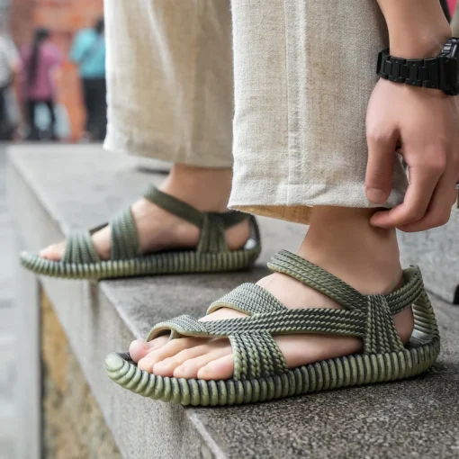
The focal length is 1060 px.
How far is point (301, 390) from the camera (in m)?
0.877
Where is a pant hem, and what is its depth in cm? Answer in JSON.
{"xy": [304, 199], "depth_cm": 87.9}
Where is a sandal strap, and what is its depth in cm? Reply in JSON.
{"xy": [262, 335], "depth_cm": 87.8}
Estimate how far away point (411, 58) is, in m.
0.859
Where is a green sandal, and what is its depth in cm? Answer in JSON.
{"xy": [278, 320], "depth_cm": 88.9}
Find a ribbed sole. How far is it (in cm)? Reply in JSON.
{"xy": [278, 382], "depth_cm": 85.9}
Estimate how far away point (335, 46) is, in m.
0.879
